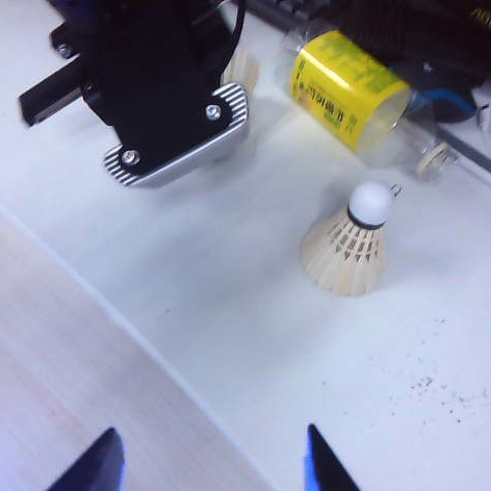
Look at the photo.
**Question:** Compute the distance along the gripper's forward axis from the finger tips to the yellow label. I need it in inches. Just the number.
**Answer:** 12.9

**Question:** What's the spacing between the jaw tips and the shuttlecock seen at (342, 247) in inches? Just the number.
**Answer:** 8.9

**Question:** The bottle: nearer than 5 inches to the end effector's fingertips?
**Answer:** No

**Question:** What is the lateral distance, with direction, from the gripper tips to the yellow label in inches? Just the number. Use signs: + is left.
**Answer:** -2.5

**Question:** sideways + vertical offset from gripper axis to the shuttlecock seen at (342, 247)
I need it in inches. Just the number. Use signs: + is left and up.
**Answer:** -2.3, -3.1

